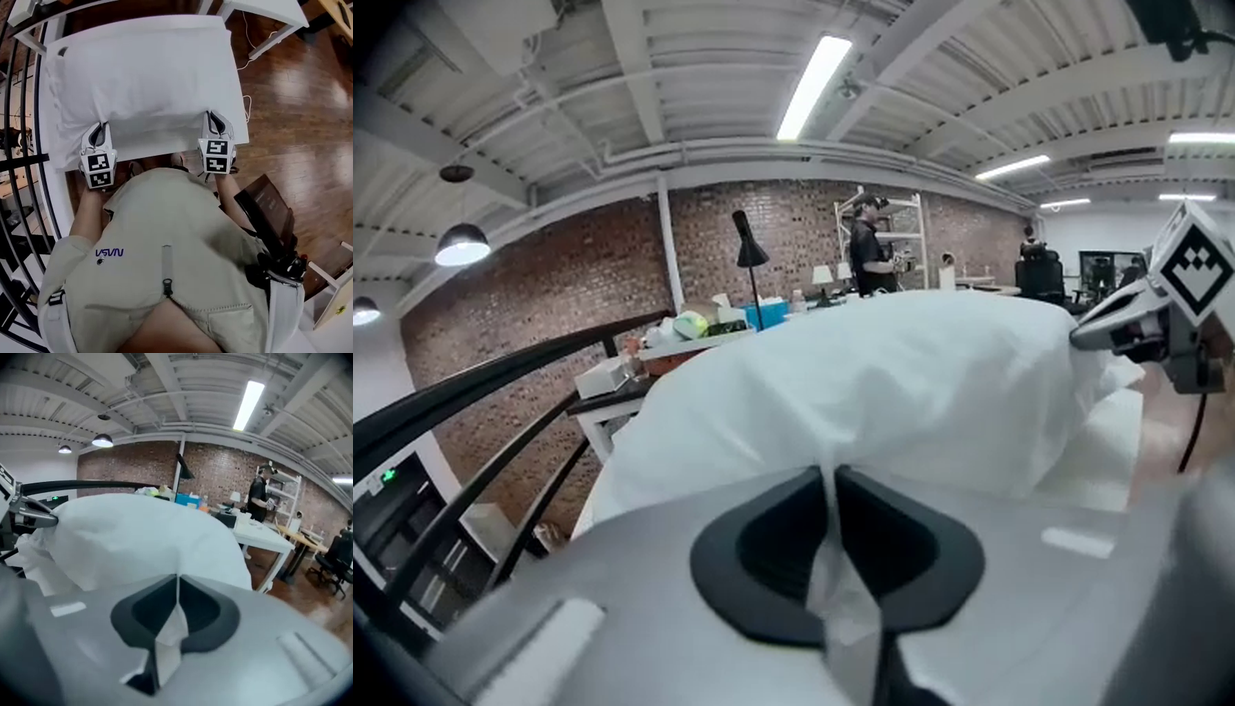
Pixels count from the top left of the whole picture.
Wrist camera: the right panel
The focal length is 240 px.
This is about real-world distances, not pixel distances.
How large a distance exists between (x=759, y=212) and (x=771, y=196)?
0.890 ft

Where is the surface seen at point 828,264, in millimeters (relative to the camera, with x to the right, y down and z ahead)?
(448, -1194, 3042)

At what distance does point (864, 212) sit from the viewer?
5.345 feet

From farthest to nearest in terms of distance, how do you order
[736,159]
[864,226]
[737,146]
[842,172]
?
[842,172], [736,159], [737,146], [864,226]

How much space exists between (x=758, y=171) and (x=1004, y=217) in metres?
5.564

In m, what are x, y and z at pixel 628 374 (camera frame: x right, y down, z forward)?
(-0.630, 0.080, 0.817)

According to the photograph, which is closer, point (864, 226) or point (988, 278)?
point (864, 226)

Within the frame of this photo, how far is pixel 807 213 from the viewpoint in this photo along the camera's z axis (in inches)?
111.27

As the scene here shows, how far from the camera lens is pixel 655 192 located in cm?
227.5

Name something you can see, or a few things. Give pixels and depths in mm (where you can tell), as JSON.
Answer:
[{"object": "pillow", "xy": [909, 379]}, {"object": "person", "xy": [866, 253], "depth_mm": 1667}]

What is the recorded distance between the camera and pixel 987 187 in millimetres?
3106

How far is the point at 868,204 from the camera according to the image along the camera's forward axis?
1.599 meters

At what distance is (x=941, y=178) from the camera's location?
3.000 metres

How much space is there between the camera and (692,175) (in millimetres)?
2327

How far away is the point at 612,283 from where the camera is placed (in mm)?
2392

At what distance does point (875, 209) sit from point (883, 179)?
210.7 centimetres

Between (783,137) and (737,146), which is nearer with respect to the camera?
(783,137)

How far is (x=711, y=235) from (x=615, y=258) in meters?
1.153
